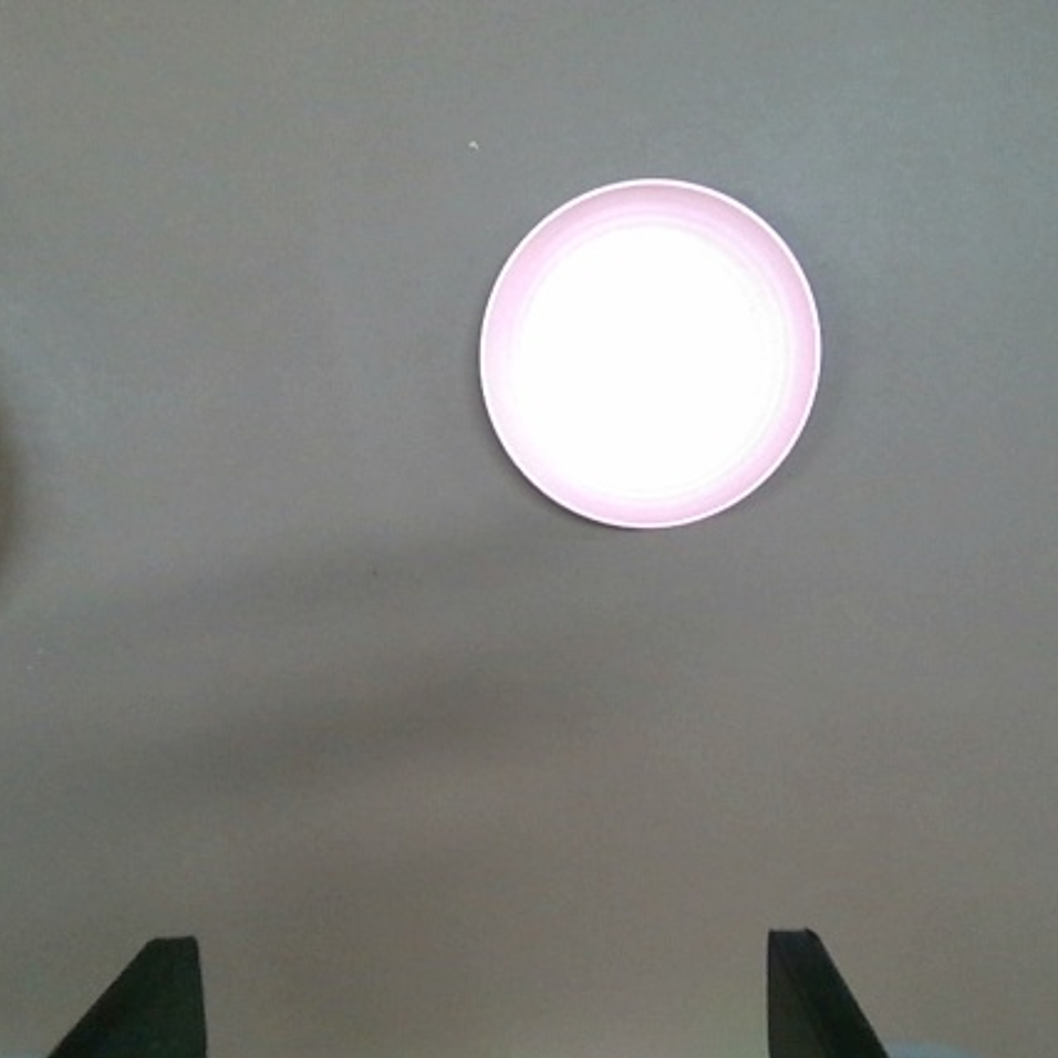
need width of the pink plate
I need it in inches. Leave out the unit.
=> 7.8
